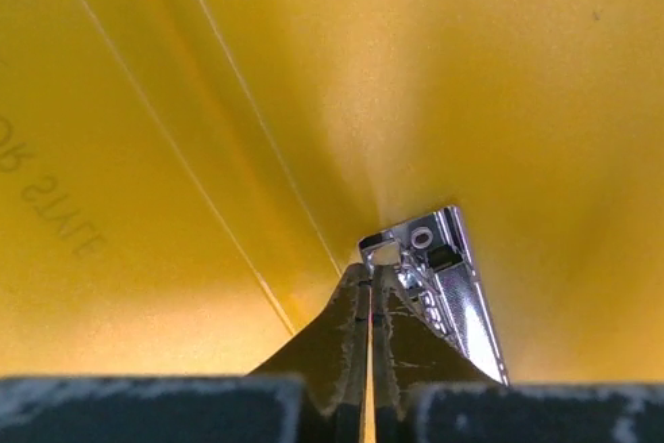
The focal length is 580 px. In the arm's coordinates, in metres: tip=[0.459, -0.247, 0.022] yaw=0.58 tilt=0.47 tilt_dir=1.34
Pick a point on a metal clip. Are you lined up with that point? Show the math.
Metal clip: pixel (423, 246)
Where the gripper would land: (360, 262)
Gap right in the picture ≈ 0.018 m
Gap up in the picture ≈ 0.002 m
Picture right, in the arm's axes = (cos(yaw), sin(yaw)) = (cos(0.58), sin(0.58)) = (0.836, 0.548)
Picture up, in the arm's axes = (-sin(yaw), cos(yaw)) = (-0.548, 0.836)
Move = gap right × picture right + gap up × picture up = 0.018 × (0.836, 0.548) + 0.002 × (-0.548, 0.836) = (0.014, 0.012) m
Goal = tip + move = (0.459, -0.247) + (0.014, 0.012) = (0.473, -0.235) m
Distance to move = √(0.014² + 0.012²) = 0.018 m
Lined up (within 0.02 m)? 0.018 < 0.02, so yes
